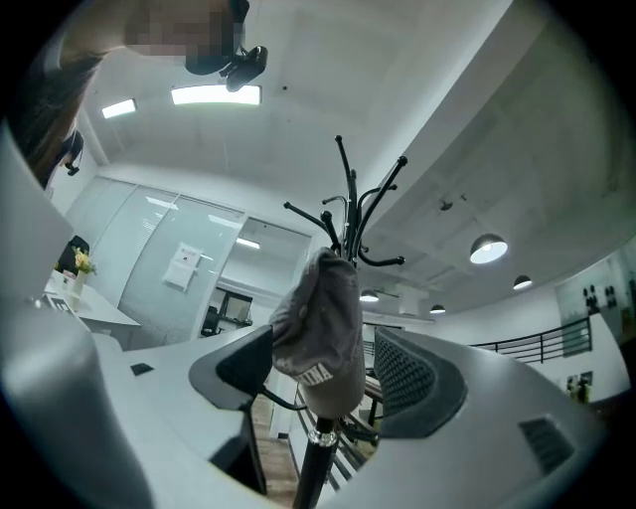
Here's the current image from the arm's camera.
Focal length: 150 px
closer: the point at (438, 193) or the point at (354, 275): point at (354, 275)
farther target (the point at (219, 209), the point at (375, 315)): point at (375, 315)
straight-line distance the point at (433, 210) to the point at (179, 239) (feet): 11.9
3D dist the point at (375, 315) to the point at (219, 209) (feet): 16.8
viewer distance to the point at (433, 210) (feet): 6.8
